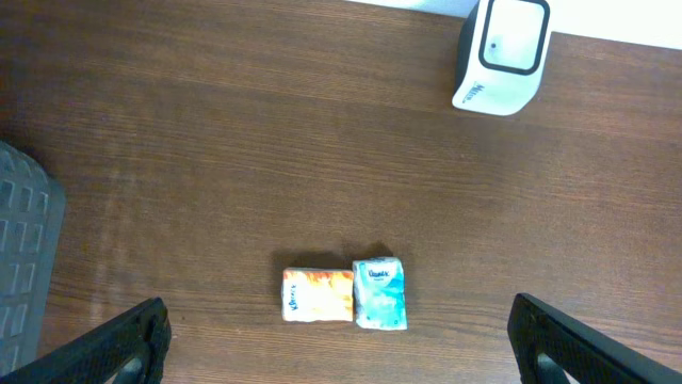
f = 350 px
How long would the small teal packet be if I held it up to a ruler? 2.8 inches end to end.
How far back from the lens is the small teal packet? 14.5 inches or so.
The small teal packet width? My estimate is 2.0 inches.
